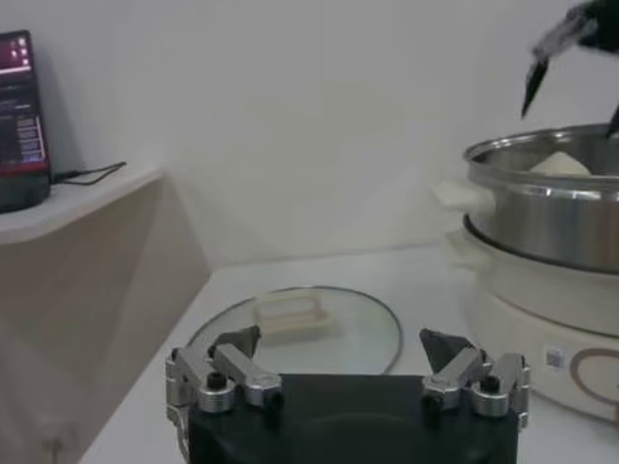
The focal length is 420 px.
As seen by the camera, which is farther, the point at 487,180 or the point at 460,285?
the point at 460,285

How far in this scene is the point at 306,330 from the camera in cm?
55.9

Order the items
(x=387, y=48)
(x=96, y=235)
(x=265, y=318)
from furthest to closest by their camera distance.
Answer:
(x=96, y=235) → (x=387, y=48) → (x=265, y=318)

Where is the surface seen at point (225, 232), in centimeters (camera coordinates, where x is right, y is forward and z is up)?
(-16.3, 81.4, -0.1)

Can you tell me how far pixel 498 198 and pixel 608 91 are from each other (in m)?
0.48

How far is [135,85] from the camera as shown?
0.74 metres

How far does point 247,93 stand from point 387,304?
1.392 ft

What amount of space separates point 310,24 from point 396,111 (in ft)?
0.65

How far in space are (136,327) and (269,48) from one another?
63.8 cm

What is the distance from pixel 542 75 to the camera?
0.42 metres

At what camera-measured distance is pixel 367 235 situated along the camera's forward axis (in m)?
0.78

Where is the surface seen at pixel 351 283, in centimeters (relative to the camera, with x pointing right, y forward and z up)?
(6.9, 67.8, -8.4)

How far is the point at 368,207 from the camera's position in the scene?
76.2 cm

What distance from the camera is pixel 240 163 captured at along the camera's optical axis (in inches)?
30.00

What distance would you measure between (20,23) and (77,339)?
63.9cm

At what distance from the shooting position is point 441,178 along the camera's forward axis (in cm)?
72.9

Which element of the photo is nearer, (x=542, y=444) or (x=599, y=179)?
(x=599, y=179)

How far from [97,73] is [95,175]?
18.0cm

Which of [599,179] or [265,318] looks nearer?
[599,179]

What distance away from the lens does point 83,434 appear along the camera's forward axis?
3.434 ft

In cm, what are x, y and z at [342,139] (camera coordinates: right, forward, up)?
(5.8, 72.6, 16.2)

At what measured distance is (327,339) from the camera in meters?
0.54

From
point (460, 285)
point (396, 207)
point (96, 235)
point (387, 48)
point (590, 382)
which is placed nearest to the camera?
point (590, 382)
